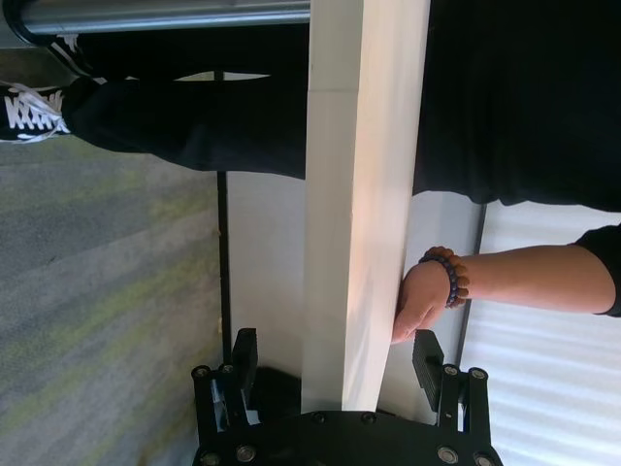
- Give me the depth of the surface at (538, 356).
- Around 1.31 m.
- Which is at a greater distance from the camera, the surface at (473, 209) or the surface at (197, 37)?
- The surface at (473, 209).
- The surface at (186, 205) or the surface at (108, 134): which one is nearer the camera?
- The surface at (108, 134).
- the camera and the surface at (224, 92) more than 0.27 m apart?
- Yes.
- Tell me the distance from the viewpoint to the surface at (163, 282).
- Around 1.27 m.
